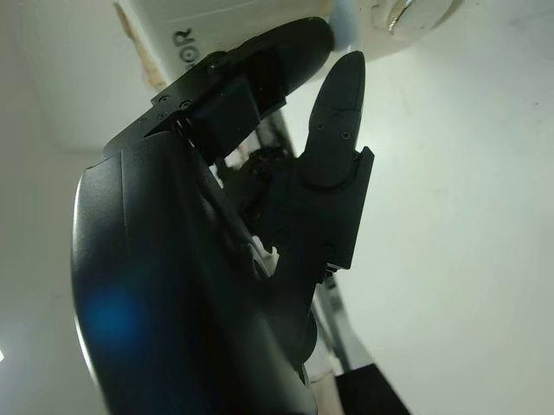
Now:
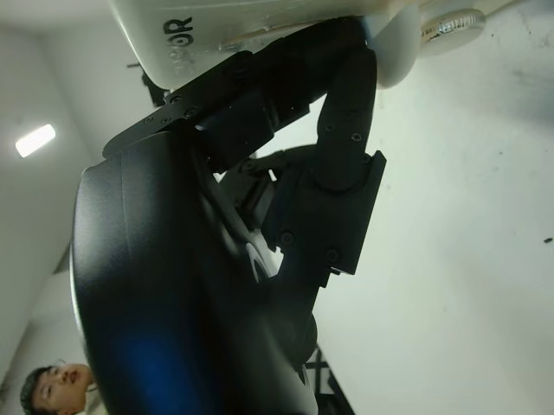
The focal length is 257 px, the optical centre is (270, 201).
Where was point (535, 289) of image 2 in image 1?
out of view
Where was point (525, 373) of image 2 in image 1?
out of view
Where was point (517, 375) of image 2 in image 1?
out of view
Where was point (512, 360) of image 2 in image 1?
out of view
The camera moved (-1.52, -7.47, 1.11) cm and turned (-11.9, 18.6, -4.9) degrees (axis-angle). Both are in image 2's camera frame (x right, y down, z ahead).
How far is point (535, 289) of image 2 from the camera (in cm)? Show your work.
In image 1: out of view, so can't triangulate
Depth by eye ≈ 11.9 cm
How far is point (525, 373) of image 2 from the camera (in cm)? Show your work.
In image 1: out of view, so can't triangulate
Depth by eye ≈ 13.3 cm
